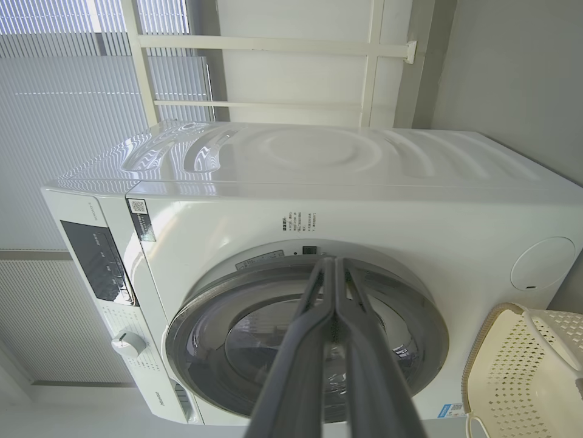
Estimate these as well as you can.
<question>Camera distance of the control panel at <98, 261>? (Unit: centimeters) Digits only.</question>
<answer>46.6</answer>
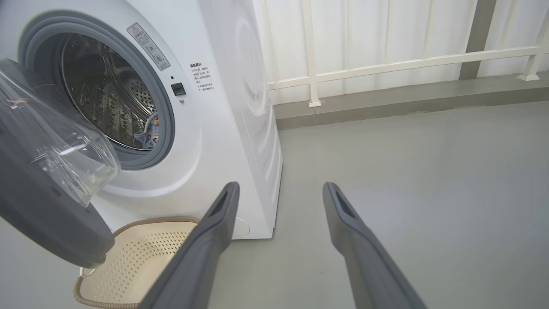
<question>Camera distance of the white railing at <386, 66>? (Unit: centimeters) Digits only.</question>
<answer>105.0</answer>
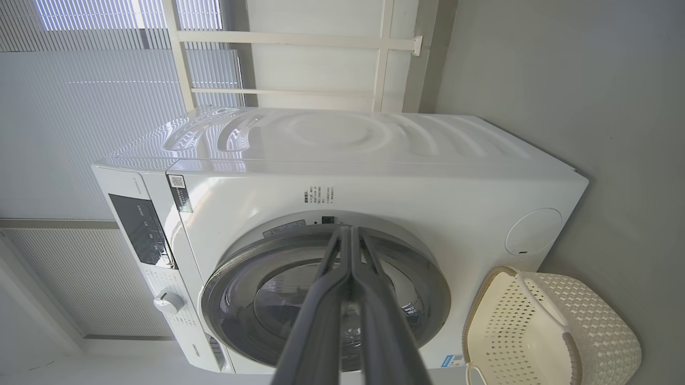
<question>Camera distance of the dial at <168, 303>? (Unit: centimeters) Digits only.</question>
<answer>50.0</answer>
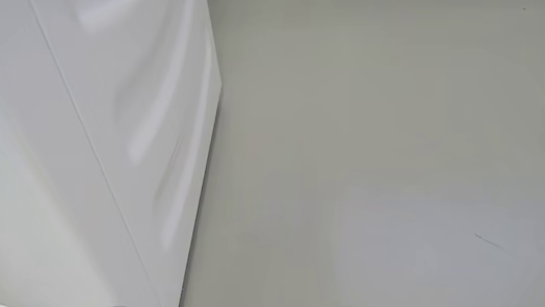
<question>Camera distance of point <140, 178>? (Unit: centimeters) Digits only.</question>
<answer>34.6</answer>
